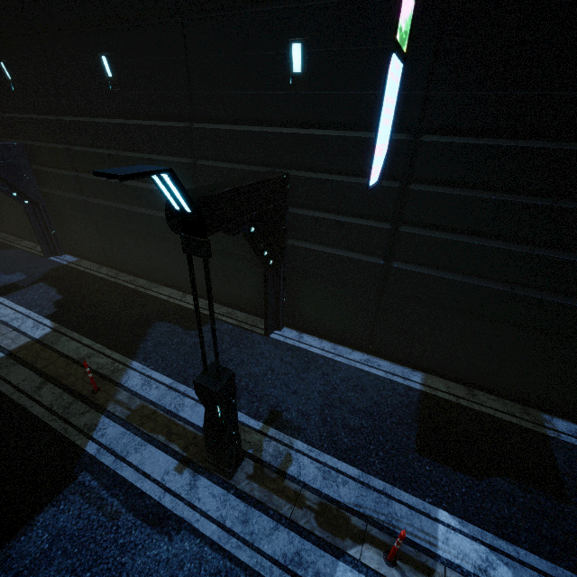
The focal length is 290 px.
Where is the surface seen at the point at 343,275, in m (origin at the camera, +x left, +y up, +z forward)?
(-1.53, 0.36, 7.97)

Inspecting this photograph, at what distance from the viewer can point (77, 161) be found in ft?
35.5

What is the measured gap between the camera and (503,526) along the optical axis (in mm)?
5109

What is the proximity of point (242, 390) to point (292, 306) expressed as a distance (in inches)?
127

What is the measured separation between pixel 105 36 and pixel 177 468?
1149cm

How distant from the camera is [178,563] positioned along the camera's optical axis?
4.54 meters

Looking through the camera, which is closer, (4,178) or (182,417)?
(182,417)

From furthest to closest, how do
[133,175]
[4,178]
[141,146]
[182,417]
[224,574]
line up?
[4,178], [141,146], [182,417], [224,574], [133,175]

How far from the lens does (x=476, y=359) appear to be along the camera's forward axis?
24.8 feet

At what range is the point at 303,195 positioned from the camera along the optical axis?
7480mm

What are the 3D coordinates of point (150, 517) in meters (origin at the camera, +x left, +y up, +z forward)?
(2.42, -3.99, 5.04)

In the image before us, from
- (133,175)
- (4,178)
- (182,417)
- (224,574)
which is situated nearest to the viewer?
(133,175)

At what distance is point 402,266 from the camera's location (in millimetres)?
7180

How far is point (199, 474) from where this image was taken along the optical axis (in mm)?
5699

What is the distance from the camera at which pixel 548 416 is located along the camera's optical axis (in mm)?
7125

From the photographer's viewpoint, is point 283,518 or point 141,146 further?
point 141,146

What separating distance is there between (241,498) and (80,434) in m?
3.84

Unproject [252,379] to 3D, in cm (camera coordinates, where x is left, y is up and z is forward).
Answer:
(96, -245, 782)

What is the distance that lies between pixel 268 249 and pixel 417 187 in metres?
3.86

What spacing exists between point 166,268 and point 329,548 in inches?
401

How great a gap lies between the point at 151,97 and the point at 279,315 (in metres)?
7.51

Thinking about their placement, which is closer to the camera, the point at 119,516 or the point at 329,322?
the point at 119,516

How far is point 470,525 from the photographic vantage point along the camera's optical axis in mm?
5113
